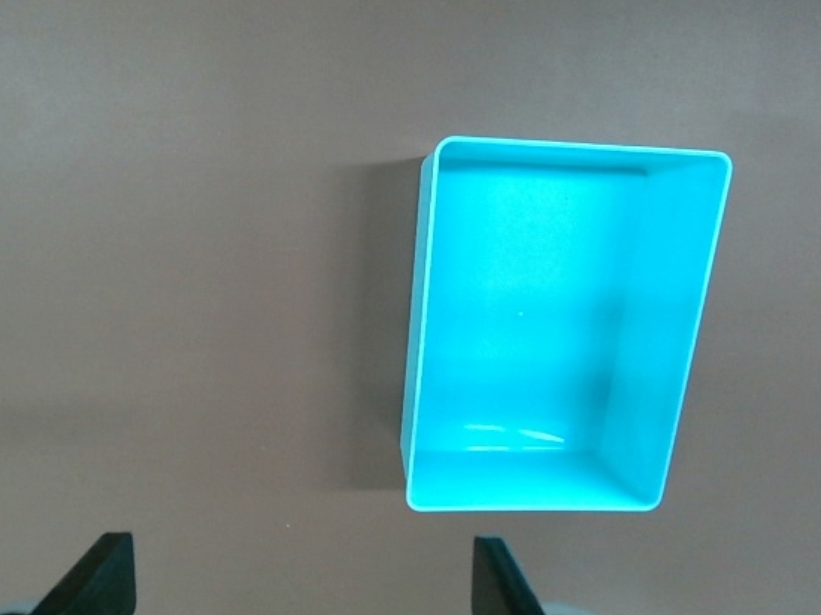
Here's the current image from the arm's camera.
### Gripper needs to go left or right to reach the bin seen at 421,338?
Right.

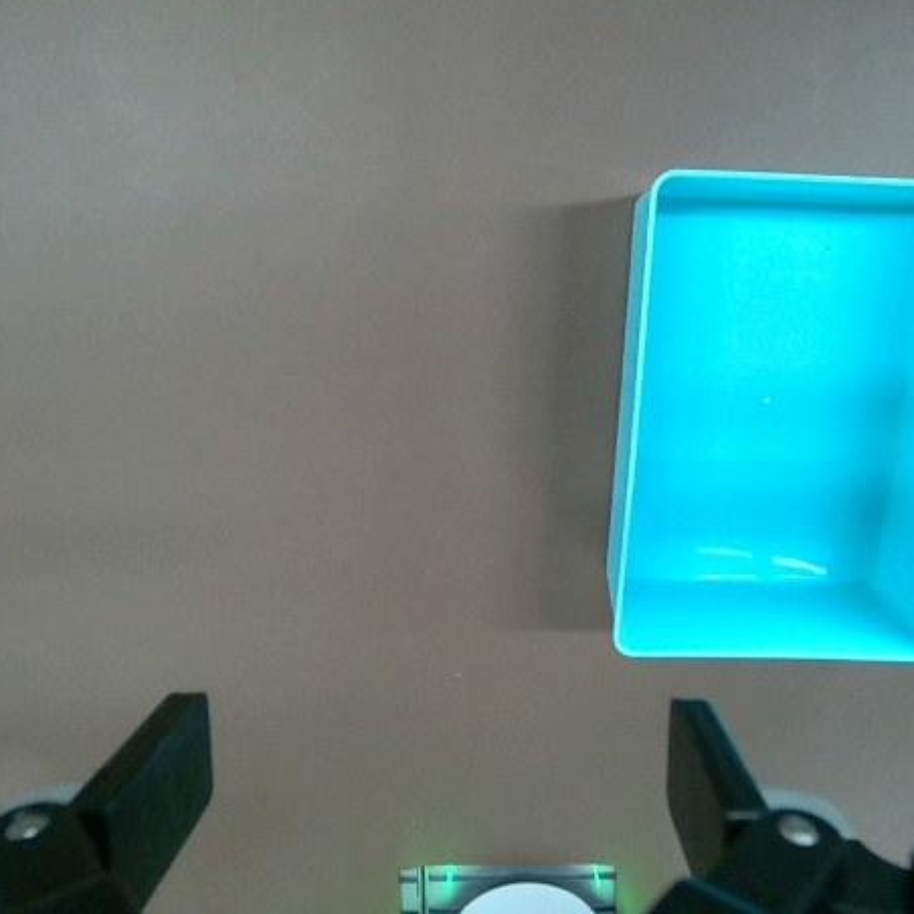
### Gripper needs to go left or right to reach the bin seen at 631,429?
Right.

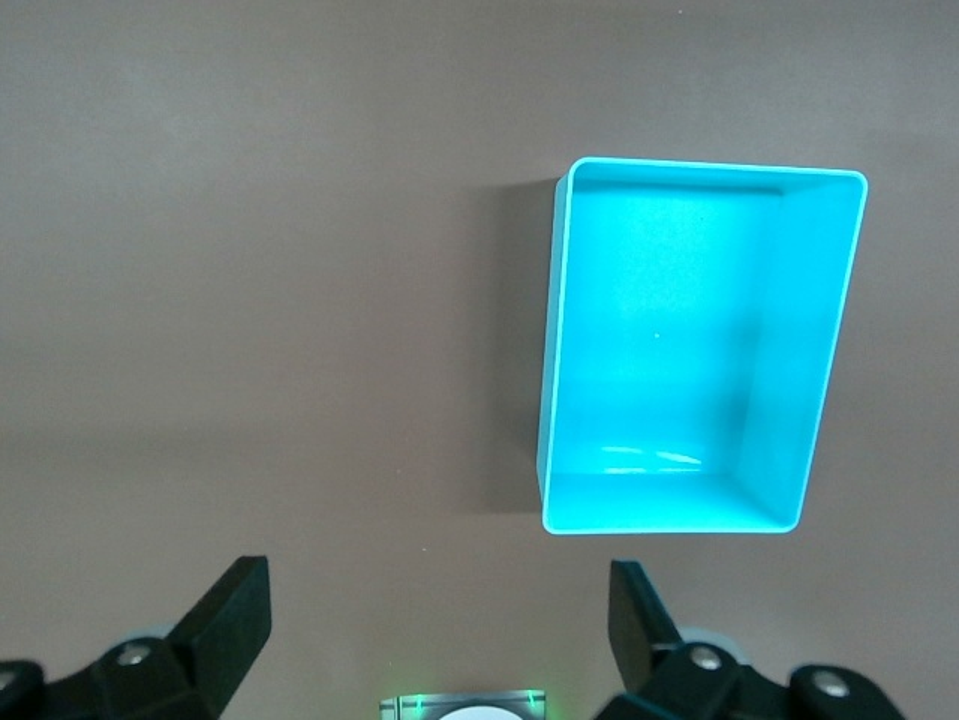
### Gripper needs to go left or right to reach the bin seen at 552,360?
Right.

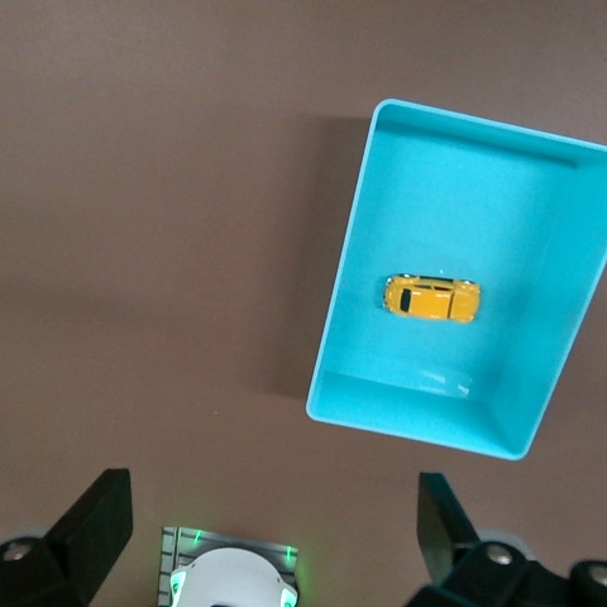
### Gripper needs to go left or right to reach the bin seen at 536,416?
Right.

